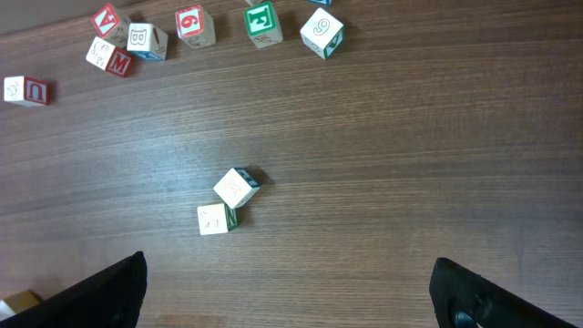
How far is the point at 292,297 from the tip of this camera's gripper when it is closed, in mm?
240

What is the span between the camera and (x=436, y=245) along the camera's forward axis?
0.284 metres

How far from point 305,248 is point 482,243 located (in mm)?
169

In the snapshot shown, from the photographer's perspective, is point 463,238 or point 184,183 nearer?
point 463,238

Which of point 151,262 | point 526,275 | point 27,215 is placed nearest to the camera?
point 526,275

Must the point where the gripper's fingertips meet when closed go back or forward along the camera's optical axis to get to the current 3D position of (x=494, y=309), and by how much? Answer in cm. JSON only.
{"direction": "back", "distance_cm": 2.8}

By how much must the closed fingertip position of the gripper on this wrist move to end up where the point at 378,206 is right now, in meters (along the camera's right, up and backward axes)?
(0.090, -0.008, -0.201)

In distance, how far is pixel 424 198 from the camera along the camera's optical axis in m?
0.287

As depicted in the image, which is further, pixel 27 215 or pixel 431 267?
pixel 27 215

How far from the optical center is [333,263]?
11.92 inches

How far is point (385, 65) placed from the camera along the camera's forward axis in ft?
0.976

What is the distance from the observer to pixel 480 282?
0.074m

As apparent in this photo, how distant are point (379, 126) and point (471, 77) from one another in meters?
0.097

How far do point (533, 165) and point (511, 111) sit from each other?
53 mm

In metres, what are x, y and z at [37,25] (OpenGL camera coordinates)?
(-0.331, 0.182, -0.387)

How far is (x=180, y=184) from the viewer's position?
33.9 centimetres

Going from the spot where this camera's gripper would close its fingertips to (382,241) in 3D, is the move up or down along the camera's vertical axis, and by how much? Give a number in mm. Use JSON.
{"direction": "down", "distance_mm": 44}

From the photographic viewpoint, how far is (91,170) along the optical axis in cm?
36.4

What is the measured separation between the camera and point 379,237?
0.967 ft

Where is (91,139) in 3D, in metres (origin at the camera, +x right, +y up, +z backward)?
(-0.245, 0.029, -0.365)

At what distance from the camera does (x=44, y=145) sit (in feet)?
1.244

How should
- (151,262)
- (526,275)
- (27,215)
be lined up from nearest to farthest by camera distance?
(526,275) < (151,262) < (27,215)

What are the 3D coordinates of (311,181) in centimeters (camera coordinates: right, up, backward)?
(2.4, -1.9, -31.0)

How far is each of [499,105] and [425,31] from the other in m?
0.100

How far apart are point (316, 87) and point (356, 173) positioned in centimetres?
9.9

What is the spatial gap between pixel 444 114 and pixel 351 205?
127 mm

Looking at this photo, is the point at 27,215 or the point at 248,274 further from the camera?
the point at 27,215
